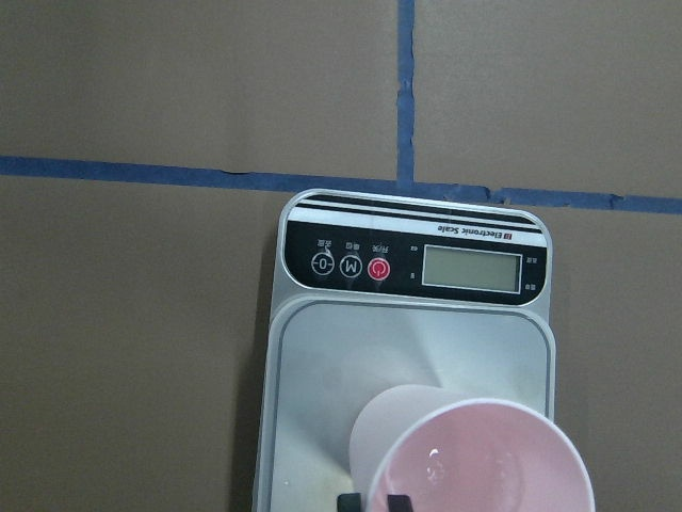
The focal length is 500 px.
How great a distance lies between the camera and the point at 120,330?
10.21 inches

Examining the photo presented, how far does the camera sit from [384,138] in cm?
28.3

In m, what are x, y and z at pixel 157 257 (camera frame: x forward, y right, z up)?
(0.264, -0.098, 0.001)

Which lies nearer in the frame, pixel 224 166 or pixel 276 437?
pixel 276 437

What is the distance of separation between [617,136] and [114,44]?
11.63 inches

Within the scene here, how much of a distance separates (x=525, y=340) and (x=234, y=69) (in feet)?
0.695

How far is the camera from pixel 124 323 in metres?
0.260

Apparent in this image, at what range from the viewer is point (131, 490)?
0.255 m

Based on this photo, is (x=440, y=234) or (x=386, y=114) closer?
(x=440, y=234)

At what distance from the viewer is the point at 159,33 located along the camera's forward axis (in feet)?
0.886

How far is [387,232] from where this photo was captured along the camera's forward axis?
25.8 centimetres

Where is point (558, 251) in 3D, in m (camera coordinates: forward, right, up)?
(0.293, 0.128, 0.005)

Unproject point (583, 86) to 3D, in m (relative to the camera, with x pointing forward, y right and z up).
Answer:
(0.300, 0.147, 0.104)

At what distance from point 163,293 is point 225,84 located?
0.390ft

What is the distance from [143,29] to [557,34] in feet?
0.791

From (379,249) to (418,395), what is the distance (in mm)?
77

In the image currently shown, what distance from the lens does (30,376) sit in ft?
0.829

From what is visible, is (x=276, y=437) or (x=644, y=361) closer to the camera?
(x=276, y=437)

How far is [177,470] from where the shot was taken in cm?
25.9

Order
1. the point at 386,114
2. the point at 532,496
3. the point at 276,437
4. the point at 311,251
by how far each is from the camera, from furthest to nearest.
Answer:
the point at 386,114
the point at 311,251
the point at 276,437
the point at 532,496

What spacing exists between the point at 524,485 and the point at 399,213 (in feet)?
0.453

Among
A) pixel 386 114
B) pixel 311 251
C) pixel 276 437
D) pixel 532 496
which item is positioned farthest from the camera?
pixel 386 114

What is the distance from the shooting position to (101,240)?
261mm
